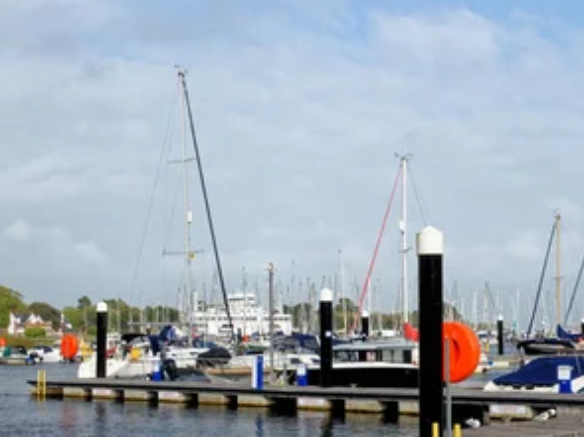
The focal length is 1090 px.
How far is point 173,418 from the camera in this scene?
160 feet

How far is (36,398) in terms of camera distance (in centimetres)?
6396

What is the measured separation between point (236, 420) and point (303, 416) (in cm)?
300

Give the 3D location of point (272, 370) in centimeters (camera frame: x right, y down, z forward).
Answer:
(-109, 843, 6010)

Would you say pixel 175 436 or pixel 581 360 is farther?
pixel 581 360

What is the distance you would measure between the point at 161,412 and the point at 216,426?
8270 millimetres

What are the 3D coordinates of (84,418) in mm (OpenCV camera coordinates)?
(-9480, 9165, 50268)

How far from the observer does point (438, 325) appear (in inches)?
993

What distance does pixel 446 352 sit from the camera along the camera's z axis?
87.0 ft

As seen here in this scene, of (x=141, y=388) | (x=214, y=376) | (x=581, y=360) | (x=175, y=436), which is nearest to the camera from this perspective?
(x=175, y=436)

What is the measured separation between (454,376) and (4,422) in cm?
2448

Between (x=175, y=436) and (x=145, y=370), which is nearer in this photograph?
(x=175, y=436)

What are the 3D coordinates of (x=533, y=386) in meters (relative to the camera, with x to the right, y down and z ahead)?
(10.86, 7.58, 48.18)

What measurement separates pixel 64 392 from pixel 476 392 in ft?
92.8

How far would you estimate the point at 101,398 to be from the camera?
2384 inches

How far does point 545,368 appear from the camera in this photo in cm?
4833

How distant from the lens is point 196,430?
141 ft

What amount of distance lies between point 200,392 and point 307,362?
12735 millimetres

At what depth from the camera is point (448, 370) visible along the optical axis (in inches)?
1013

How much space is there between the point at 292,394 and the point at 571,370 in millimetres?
12557

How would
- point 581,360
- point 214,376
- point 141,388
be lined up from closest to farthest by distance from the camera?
point 581,360 → point 141,388 → point 214,376

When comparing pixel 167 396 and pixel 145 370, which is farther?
pixel 145 370

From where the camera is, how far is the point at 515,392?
146ft
